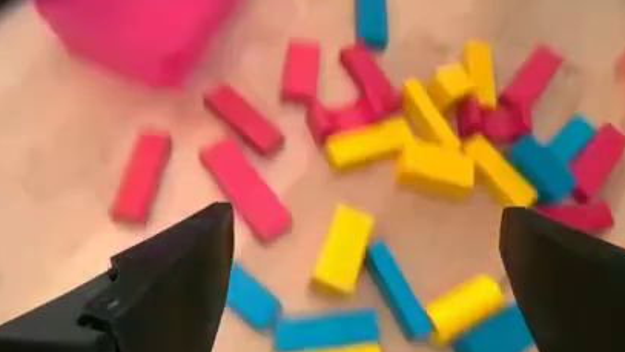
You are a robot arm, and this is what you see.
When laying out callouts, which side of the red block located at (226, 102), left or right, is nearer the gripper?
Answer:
Right
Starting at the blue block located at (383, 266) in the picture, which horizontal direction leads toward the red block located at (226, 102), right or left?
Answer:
Left
